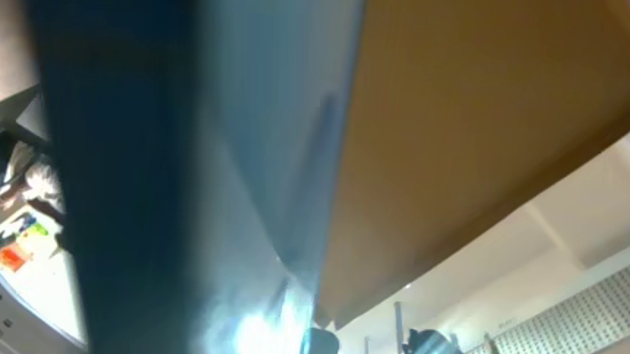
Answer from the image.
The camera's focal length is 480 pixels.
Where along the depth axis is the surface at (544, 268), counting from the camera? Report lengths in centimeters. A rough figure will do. 302 centimeters
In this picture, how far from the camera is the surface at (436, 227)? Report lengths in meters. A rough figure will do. 1.04 meters
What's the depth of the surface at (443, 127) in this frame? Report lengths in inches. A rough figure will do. 37 inches
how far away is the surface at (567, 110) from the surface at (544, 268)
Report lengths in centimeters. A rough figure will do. 241 centimeters
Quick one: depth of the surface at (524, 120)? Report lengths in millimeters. 943 millimeters
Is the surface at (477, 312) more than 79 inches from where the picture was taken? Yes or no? yes
